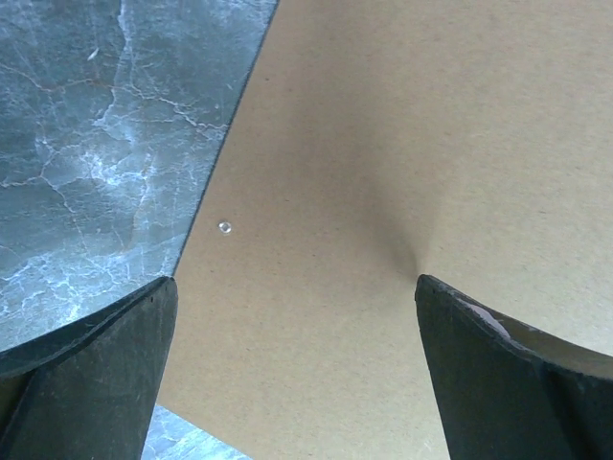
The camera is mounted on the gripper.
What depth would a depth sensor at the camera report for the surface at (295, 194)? That's 15.6 cm.
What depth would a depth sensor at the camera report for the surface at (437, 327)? I'd estimate 12.5 cm.
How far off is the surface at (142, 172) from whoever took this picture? About 14.1 cm from the camera.
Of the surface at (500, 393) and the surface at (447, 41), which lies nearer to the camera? The surface at (500, 393) is the nearer one.
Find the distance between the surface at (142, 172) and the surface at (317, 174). About 6.2 cm apart.
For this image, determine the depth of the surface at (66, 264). About 14.5 cm from the camera.
